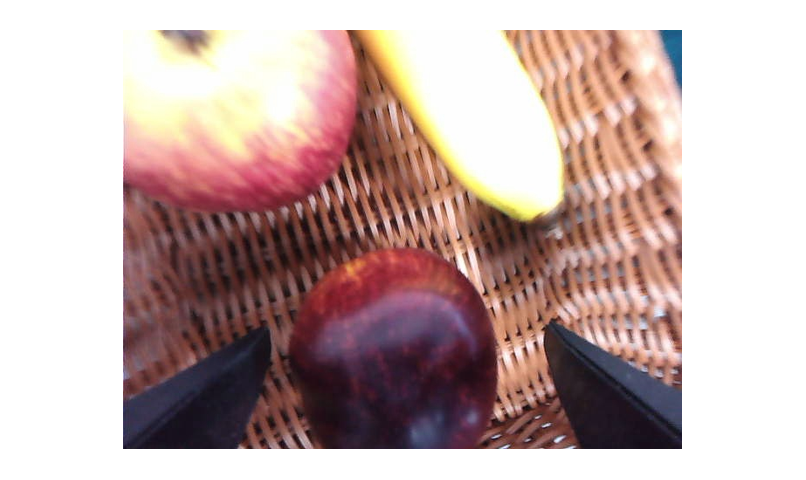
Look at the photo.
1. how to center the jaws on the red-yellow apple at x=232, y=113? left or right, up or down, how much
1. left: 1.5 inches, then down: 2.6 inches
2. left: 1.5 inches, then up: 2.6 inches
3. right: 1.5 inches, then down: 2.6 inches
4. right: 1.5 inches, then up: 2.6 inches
2
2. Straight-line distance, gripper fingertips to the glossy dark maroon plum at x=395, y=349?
1.2 inches.
